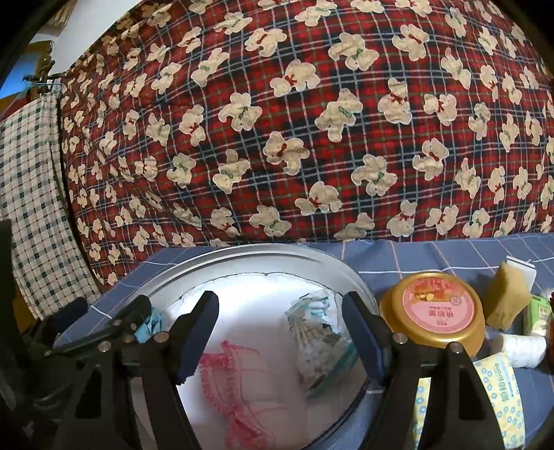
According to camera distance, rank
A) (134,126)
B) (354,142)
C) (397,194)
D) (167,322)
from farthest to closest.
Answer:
(134,126) → (397,194) → (354,142) → (167,322)

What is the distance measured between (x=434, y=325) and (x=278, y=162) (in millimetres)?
308

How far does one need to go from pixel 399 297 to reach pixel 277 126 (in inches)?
11.30

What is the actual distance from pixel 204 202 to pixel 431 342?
0.42 metres

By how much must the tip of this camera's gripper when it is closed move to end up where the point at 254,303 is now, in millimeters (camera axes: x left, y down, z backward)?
(33, 46, -133)

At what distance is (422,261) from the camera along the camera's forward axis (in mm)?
284

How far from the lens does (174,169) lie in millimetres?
377

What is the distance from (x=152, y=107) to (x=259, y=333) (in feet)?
1.51

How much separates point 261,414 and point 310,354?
0.06m

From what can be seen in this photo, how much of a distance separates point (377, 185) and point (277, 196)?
0.17 metres

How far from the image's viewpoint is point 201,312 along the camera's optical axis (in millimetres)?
93

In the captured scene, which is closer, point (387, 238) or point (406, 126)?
point (406, 126)

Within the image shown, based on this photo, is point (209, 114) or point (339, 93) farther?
point (209, 114)

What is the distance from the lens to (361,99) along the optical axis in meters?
0.25

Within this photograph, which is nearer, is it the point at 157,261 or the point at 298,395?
the point at 298,395

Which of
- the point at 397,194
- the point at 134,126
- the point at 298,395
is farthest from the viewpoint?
the point at 134,126

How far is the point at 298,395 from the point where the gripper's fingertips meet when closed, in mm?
92

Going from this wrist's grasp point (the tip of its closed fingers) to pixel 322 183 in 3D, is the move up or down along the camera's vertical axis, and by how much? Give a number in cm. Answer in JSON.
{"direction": "up", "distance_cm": 12.6}

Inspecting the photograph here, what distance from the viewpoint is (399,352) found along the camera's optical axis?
6.5 cm

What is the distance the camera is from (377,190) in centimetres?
32.1

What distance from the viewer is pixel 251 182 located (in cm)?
35.9

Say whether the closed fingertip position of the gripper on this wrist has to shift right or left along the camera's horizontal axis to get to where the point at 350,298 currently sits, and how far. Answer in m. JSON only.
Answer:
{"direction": "right", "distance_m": 0.036}

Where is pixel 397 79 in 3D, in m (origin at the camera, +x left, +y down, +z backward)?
(-0.181, -0.244, -0.219)

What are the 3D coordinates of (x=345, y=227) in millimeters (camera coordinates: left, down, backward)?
(-118, -20, -369)

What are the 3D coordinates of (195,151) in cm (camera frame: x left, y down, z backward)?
(15.5, -16.1, -34.9)

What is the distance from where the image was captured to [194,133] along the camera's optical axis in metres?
0.33

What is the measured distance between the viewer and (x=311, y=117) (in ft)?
0.93
